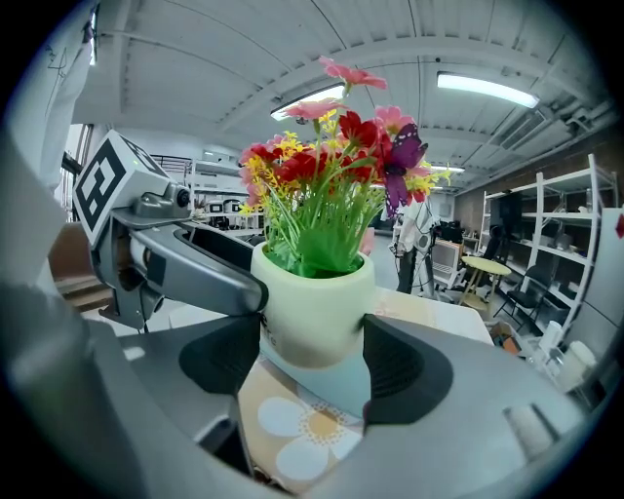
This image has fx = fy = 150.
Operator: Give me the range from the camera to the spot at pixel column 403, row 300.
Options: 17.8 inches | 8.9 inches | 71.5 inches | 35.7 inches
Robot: 17.8 inches
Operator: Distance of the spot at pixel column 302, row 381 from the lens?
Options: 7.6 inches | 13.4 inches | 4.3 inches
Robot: 7.6 inches
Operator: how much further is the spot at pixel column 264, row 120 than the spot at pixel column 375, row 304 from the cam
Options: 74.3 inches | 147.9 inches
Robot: 74.3 inches
